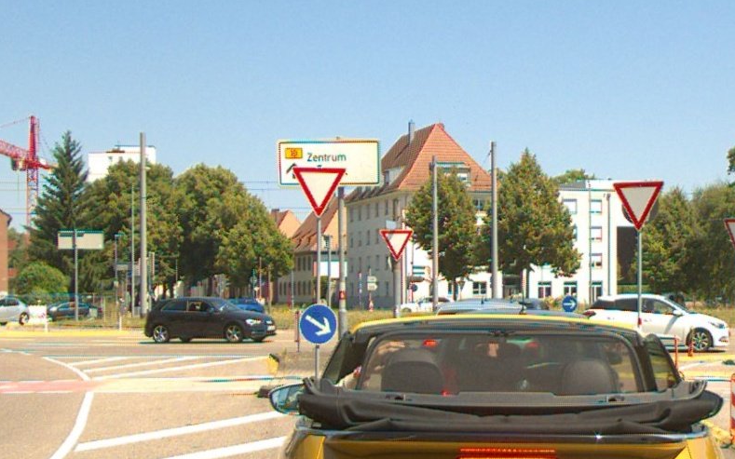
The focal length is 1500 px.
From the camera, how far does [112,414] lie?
826 inches

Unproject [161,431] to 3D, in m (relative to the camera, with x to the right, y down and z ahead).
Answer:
(-2.44, 2.30, 18.20)

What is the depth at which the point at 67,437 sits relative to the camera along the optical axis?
18.0 metres

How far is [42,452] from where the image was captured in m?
16.2

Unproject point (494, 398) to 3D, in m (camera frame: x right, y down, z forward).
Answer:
(0.47, 0.59, 5.49)

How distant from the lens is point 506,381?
18.1ft

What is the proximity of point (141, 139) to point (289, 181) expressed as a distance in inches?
1870

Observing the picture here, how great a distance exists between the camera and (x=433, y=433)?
4.50 meters

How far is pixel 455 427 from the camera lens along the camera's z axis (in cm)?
452

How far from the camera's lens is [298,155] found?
89.9 feet

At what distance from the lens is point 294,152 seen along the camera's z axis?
90.0ft

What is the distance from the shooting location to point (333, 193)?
23.2 metres

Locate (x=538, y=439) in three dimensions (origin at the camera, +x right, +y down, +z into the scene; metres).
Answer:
(0.50, 0.59, 4.38)
